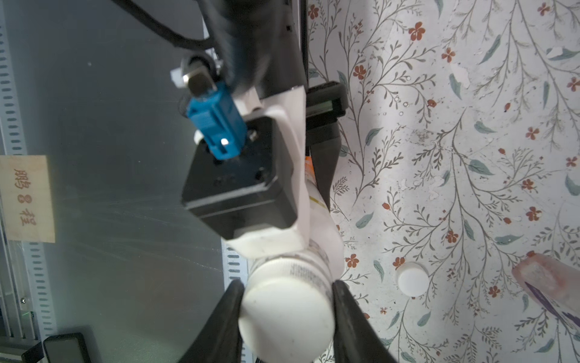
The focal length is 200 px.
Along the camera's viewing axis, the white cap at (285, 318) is 3 inches out.
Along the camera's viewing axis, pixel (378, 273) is 11 inches out.
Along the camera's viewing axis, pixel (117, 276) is 14 inches out.
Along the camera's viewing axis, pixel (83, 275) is 14 inches out.
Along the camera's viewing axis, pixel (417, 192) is 11 inches out.
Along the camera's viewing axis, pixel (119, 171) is 13 inches out.
